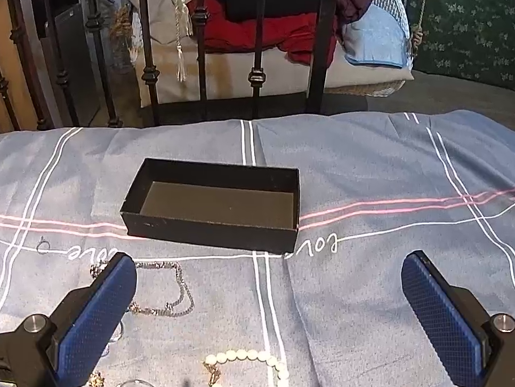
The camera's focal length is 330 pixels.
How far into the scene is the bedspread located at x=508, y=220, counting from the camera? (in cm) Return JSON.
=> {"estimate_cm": 36.6}
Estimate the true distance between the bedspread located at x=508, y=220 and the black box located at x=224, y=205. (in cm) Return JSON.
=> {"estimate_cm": 39.7}
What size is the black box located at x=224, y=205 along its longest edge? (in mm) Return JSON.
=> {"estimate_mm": 209}
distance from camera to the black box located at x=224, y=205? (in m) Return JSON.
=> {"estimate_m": 0.399}
